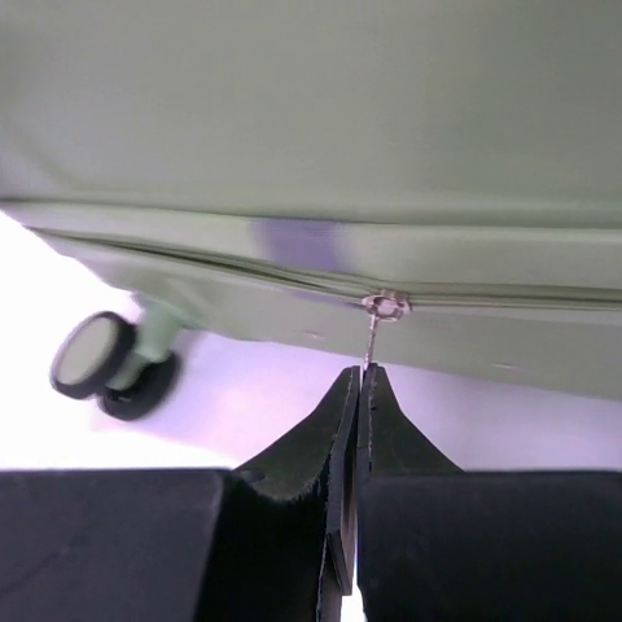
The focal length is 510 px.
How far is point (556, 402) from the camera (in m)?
0.243
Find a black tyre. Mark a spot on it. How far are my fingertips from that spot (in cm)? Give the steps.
Where the fingertips would meet: pixel (362, 381), depth ≈ 14.9 cm
Black tyre: pixel (95, 350), depth ≈ 28.9 cm
Ahead = object depth - fingertip depth = 28.9 - 14.9 = 14.0 cm
Right of the fingertips ≈ -15.7 cm
Down from the fingertips ≈ 0.1 cm
Straight-line distance = sqrt(ahead^2 + right^2 + down^2) = sqrt(14.0^2 + (-15.7)^2 + 0.1^2) = 21.0 cm
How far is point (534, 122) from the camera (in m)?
0.100
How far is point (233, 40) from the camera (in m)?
0.105
